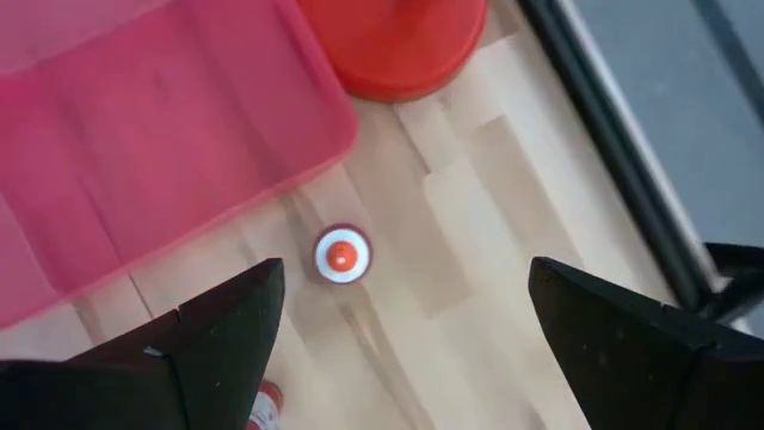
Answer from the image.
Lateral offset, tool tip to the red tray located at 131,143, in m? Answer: 0.192 left
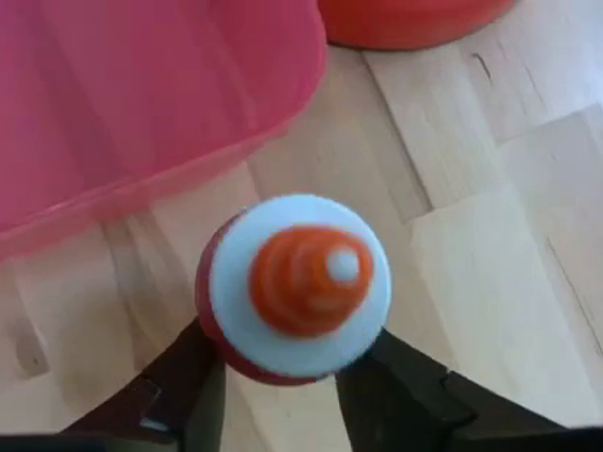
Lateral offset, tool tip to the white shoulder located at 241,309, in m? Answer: 0.011 left
